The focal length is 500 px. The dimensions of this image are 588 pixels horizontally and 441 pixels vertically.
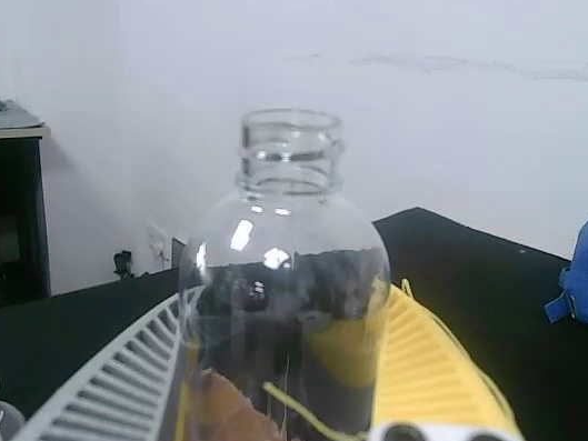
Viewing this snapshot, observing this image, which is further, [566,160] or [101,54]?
[101,54]

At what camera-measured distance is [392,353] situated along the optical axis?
10.5cm

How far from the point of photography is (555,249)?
0.690 meters

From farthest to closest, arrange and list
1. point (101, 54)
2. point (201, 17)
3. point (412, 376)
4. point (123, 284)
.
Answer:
1. point (101, 54)
2. point (201, 17)
3. point (123, 284)
4. point (412, 376)

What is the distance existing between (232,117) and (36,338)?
90.8cm

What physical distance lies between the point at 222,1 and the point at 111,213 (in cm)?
94.6

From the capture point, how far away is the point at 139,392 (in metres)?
0.091

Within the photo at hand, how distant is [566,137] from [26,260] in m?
1.653

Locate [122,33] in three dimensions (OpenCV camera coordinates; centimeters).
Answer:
(-57.5, -62.7, 166.1)

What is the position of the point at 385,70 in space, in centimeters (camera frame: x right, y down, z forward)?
(15.6, -25.7, 86.1)

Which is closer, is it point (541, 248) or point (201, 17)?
point (541, 248)

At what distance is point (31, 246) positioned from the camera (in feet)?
5.546

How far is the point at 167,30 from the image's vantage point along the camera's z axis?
1.425 meters

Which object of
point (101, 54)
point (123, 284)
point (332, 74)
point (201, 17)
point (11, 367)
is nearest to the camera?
point (11, 367)

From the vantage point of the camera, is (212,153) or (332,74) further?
(212,153)

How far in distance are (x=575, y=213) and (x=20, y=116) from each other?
1.602 metres

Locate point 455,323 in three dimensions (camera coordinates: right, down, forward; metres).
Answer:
(0.147, 0.094, 0.469)

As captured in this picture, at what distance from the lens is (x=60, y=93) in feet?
5.442

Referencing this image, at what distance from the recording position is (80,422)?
82 millimetres

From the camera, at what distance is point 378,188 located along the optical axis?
35.93 inches

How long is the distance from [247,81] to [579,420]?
3.243ft

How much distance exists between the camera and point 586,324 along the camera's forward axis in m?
0.481

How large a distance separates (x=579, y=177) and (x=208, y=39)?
3.098 ft
